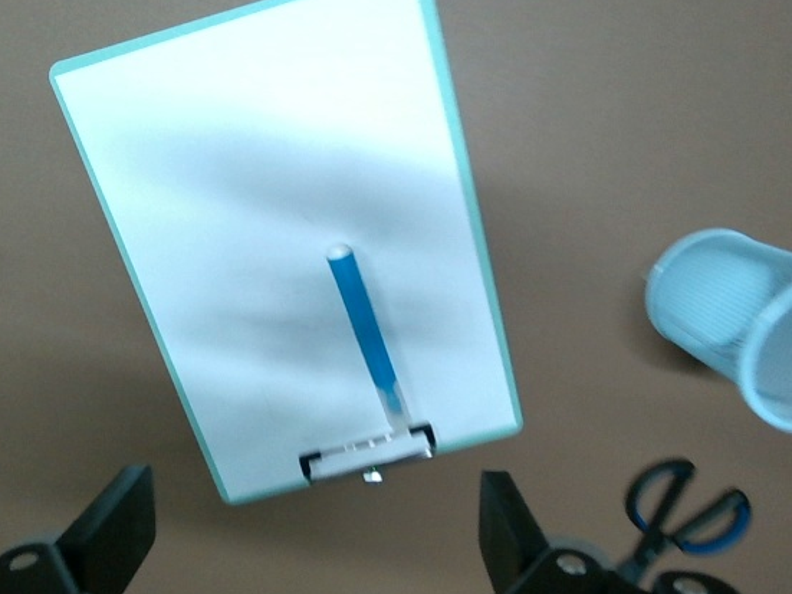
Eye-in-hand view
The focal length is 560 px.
Panning which way, left or right, would bring the scissors through the centre of the view before it exits? right
Should the camera swing right or left to bring the scissors toward the centre of the view? right
